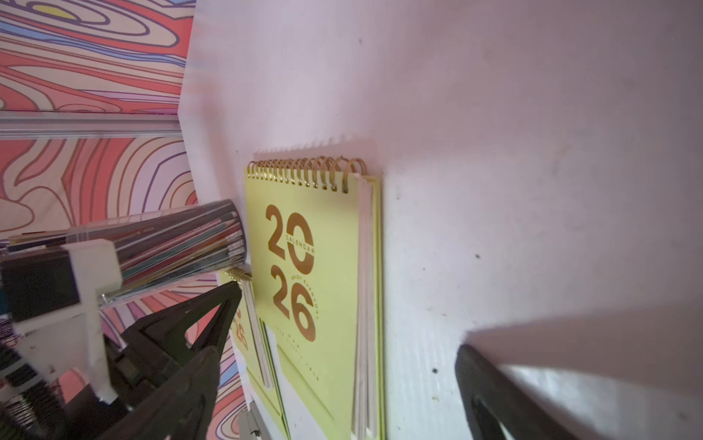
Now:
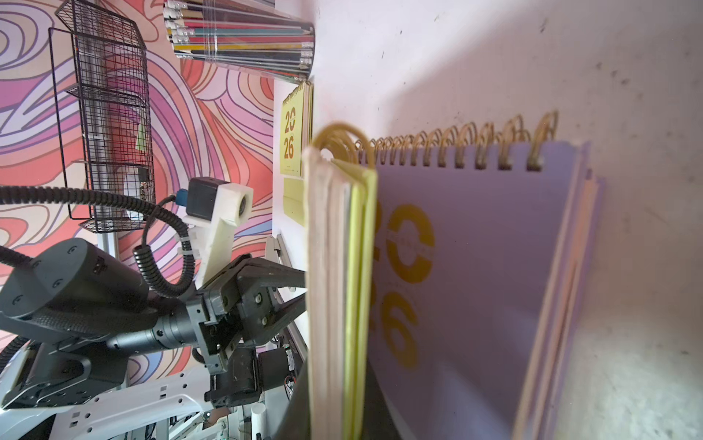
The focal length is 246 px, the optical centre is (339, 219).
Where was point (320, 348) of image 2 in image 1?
moved
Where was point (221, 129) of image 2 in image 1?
hidden
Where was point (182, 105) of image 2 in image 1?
hidden
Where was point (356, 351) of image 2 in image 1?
moved
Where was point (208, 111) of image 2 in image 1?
hidden
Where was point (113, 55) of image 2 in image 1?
out of view
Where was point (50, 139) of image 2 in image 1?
out of view
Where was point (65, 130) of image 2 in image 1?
out of view
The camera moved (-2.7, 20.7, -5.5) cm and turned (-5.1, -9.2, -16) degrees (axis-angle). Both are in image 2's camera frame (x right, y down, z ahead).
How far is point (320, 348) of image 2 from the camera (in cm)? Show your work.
Same point in image 1: it moved, so can't triangulate
Depth ≈ 6.2 cm
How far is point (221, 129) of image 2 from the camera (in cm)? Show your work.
Same point in image 1: hidden, so can't triangulate
Depth ≈ 65.9 cm
